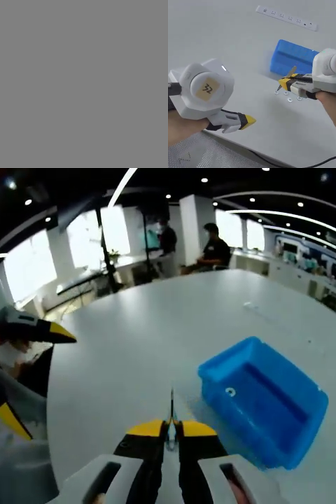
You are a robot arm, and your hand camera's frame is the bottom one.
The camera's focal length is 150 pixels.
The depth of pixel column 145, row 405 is 196 millimetres.
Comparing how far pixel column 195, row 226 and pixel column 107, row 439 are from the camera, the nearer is pixel column 107, row 439.
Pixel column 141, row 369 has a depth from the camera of 253 millimetres.
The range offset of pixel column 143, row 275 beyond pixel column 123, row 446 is 2286 millimetres.
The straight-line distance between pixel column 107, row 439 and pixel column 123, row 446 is 137 millimetres.
